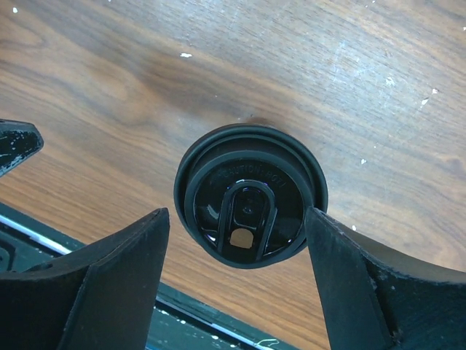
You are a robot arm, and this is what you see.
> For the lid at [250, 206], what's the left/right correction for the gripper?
Best guess: 0.8 cm to the right.
